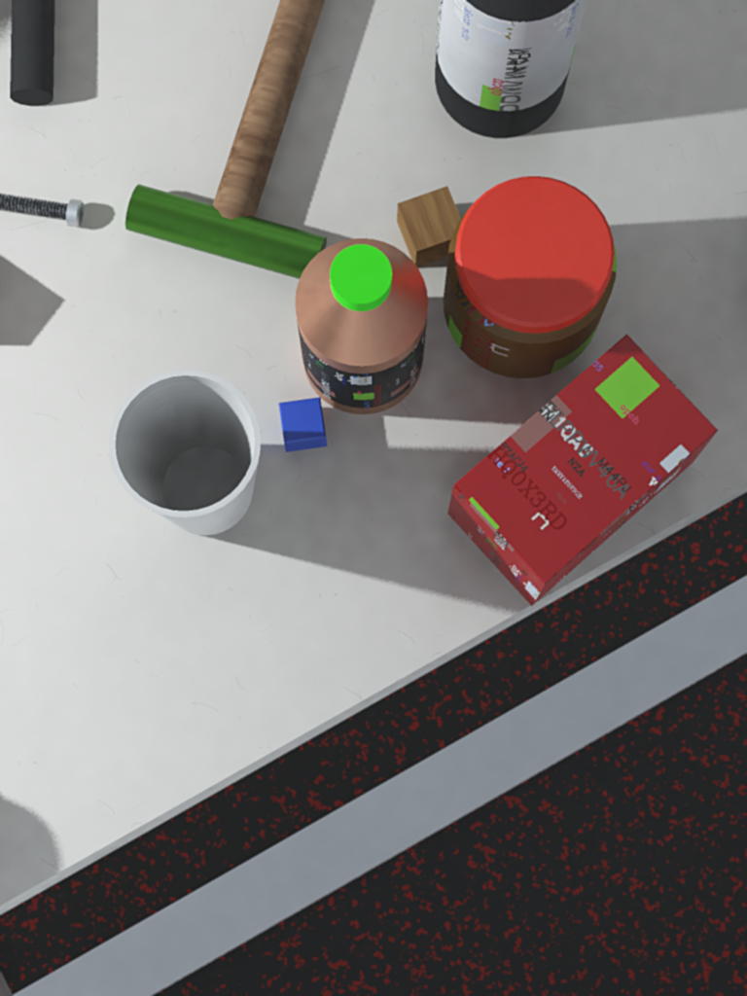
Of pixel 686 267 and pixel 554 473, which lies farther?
pixel 686 267

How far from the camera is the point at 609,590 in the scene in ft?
6.22

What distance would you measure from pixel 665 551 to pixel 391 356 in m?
1.02

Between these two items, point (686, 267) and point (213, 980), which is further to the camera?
point (213, 980)

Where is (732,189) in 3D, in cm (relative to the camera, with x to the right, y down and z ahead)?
(20.5, -17.6, 106.2)

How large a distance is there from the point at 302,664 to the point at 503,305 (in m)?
0.22

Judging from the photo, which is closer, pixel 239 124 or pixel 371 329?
pixel 371 329

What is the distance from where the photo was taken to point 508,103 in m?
1.02

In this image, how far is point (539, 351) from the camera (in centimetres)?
98.1

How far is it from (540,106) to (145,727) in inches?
15.99

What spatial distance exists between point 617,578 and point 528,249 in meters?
0.98

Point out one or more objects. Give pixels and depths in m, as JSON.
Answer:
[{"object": "hammer", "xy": [245, 167], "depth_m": 1.038}, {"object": "box", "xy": [579, 469], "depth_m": 0.949}]

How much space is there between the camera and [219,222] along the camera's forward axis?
1.03 m

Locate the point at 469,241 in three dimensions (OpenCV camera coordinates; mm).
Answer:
(49, -132, 955)

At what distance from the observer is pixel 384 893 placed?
183.7 cm

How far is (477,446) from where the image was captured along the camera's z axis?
1033mm

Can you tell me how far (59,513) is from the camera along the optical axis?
3.365 ft

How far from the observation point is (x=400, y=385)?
100.1 cm
